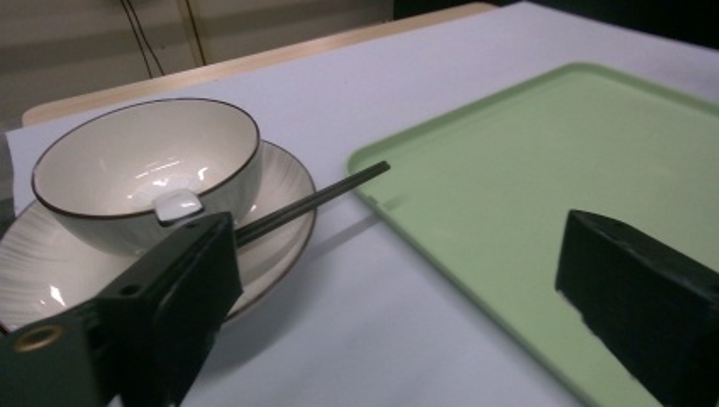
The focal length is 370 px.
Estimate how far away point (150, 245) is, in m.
0.184
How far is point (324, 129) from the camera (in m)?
0.353
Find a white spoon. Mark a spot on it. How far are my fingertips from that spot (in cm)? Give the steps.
Where the fingertips would meet: pixel (391, 228), depth ≈ 11.4 cm
White spoon: pixel (178, 206), depth ≈ 15.0 cm
Ahead = object depth - fingertip depth = 15.0 - 11.4 = 3.6 cm
Right of the fingertips ≈ -8.3 cm
Down from the fingertips ≈ -0.7 cm
Straight-line distance = √(ahead² + right² + down²) = √(3.6² + (-8.3)² + (-0.7)²) = 9.1 cm
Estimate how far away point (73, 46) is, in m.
1.247
